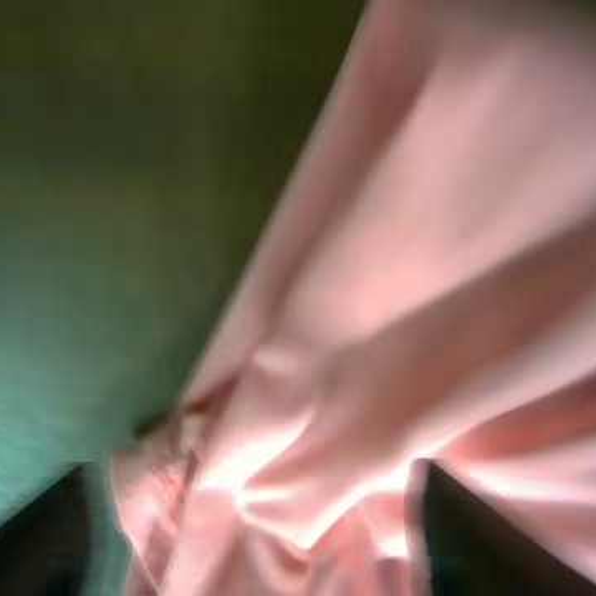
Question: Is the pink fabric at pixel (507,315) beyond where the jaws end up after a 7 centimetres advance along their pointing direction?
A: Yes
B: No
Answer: B

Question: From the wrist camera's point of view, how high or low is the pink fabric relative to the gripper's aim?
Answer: 1.1 centimetres up

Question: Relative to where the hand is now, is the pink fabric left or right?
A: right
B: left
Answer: A

